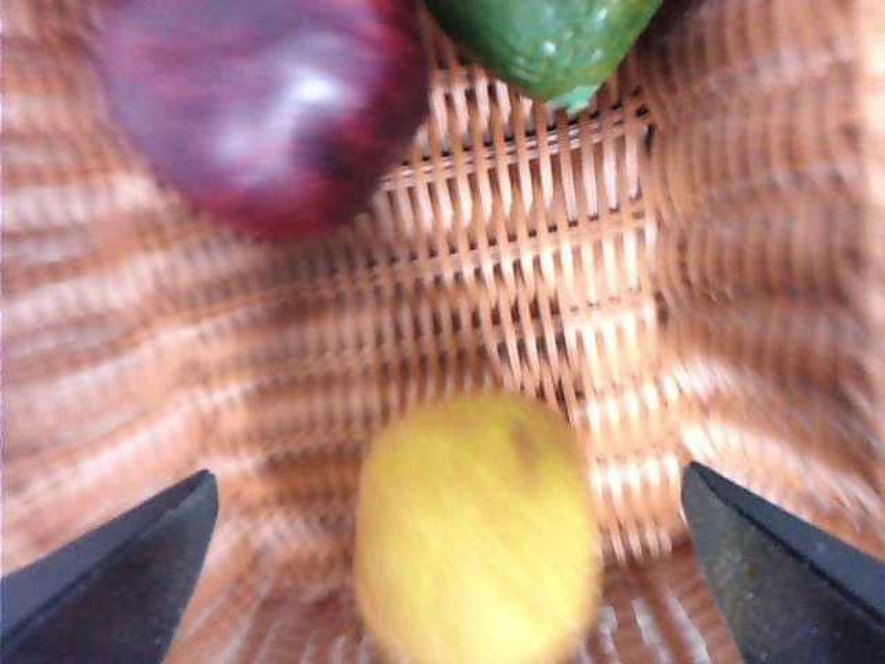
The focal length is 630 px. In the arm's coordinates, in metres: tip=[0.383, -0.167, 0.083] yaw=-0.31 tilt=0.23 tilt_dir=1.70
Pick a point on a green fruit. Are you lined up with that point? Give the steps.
Green fruit: pixel (553, 33)
Going straight down, the gripper lands at: (461, 470)
Gap right in the picture ≈ 0.016 m
Gap up in the picture ≈ 0.083 m
Picture right, in the arm's axes = (cos(yaw), sin(yaw)) = (cos(-0.31), sin(-0.31)) = (0.952, -0.305)
Picture up, in the arm's axes = (-sin(yaw), cos(yaw)) = (0.305, 0.952)
Move = gap right × picture right + gap up × picture up = 0.016 × (0.952, -0.305) + 0.083 × (0.305, 0.952) = (0.041, 0.074) m
Target = tip + move = (0.383, -0.167) + (0.041, 0.074) = (0.424, -0.093) m
Distance to move = √(0.041² + 0.074²) = 0.085 m
Lined up (within 0.02 m)? 0.085 ≥ 0.02, so no
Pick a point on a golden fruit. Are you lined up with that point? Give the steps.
Golden fruit: pixel (477, 531)
Going straight down, the gripper lands at: (461, 470)
Gap right in the picture ≈ 0.003 m
Gap up in the picture ≈ -0.014 m
Picture right, in the arm's axes = (cos(yaw), sin(yaw)) = (cos(-0.31), sin(-0.31)) = (0.952, -0.305)
Picture up, in the arm's axes = (-sin(yaw), cos(yaw)) = (0.305, 0.952)
Move = gap right × picture right + gap up × picture up = 0.003 × (0.952, -0.305) + (-0.014) × (0.305, 0.952) = (-0.001, -0.014) m
Target = tip + move = (0.383, -0.167) + (-0.001, -0.014) = (0.382, -0.181) m
Distance to move = √((-0.001)² + (-0.014)²) = 0.014 m
Lined up (within 0.02 m)? 0.014 < 0.02, so yes
